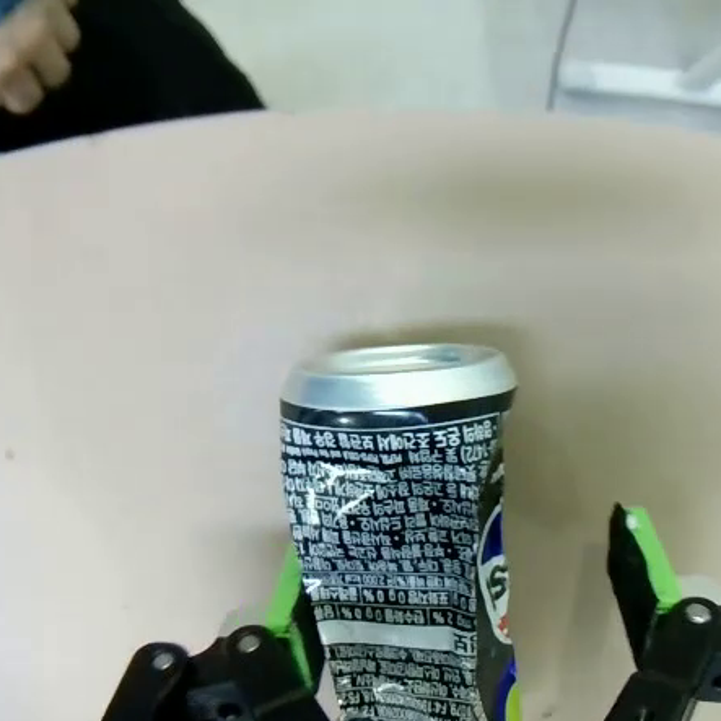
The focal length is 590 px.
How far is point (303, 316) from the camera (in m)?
0.151
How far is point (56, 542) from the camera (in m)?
0.161
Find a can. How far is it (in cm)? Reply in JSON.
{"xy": [391, 430], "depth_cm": 11.2}
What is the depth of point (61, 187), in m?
0.141
